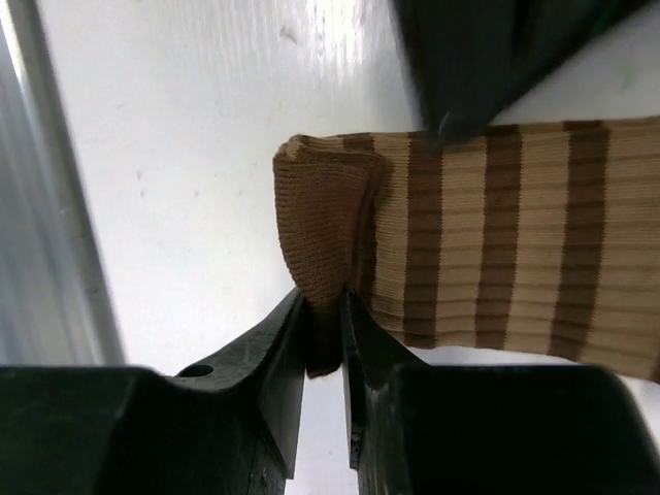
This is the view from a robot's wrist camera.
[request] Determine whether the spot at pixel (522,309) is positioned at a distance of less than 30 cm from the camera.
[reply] Yes.
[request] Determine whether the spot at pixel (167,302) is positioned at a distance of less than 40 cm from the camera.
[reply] Yes.
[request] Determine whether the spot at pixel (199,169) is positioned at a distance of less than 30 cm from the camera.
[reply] Yes.
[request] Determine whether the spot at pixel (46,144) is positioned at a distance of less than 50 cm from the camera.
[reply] Yes.
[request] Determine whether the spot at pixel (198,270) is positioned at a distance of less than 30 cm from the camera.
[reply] Yes.
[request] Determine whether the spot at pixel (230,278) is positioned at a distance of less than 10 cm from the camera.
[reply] No.
